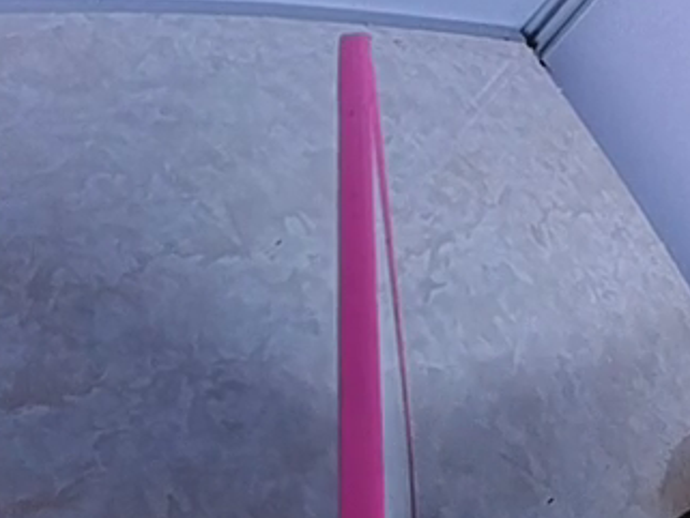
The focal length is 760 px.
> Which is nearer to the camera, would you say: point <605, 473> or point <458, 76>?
point <605, 473>
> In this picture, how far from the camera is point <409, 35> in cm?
68.2
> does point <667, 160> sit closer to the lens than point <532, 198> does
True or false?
false
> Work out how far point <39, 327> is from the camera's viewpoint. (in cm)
35.4
